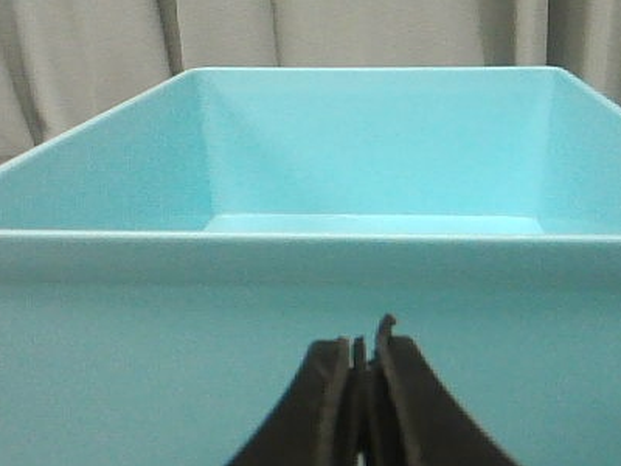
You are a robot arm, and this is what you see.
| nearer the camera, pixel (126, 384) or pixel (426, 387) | pixel (426, 387) |
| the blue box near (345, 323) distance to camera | 20.6 centimeters |
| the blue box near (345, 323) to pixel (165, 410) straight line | 6.0 centimeters |
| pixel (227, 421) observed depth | 22.4 centimeters |
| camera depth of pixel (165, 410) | 22.5 centimeters |
